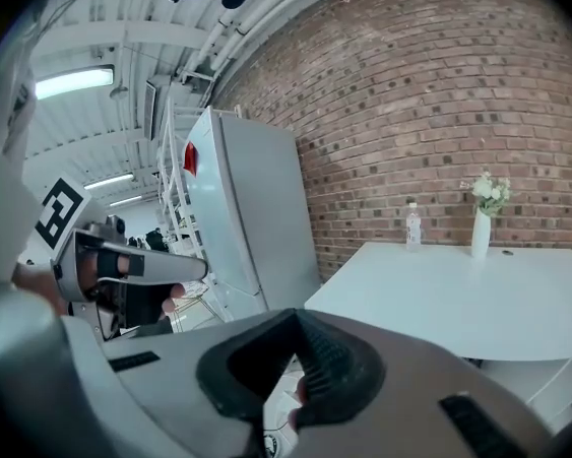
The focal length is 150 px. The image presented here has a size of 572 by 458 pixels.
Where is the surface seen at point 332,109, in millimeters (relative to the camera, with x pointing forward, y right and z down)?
(711, 250, -675)

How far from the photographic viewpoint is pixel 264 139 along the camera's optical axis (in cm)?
70.1

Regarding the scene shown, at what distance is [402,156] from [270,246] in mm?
759

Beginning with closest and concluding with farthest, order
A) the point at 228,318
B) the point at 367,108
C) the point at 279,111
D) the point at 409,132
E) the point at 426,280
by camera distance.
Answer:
the point at 426,280
the point at 409,132
the point at 367,108
the point at 279,111
the point at 228,318

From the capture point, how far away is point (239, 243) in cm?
60.1

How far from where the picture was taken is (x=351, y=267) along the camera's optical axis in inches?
23.42

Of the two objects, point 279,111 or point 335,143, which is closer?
point 335,143

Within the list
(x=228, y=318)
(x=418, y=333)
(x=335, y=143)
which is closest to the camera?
(x=418, y=333)

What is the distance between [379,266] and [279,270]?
0.470 metres

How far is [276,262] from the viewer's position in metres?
0.755

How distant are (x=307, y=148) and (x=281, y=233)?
0.563 m

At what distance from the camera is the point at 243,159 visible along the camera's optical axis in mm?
615

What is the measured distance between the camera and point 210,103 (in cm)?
149.7

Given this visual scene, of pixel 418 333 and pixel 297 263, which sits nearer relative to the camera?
pixel 418 333

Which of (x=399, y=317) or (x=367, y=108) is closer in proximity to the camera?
(x=399, y=317)

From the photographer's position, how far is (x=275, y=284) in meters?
0.747

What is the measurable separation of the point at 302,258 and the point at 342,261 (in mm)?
282

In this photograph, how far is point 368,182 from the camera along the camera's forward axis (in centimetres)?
71.5

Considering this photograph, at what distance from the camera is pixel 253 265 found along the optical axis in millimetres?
655

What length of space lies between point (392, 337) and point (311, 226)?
3.332 ft

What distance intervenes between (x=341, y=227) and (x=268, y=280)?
52.9 centimetres

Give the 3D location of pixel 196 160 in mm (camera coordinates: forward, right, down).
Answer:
(645, -425, -320)

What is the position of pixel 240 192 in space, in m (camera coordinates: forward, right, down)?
(0.607, -0.186, -0.148)
